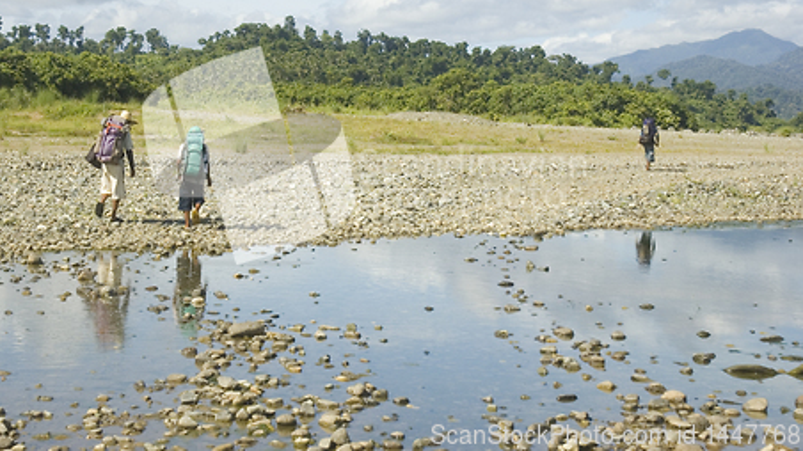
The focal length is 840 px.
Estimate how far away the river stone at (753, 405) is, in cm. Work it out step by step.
Opposite edges: (743, 404), (768, 405)
Actual span ~ 22.8 cm
Span in the image = sqrt((768 - 743)**2 + (405 - 404)**2) = 25 px
Depth = focal length * actual span / span in the image = 840 * 22.8 / 25 = 766.1 cm
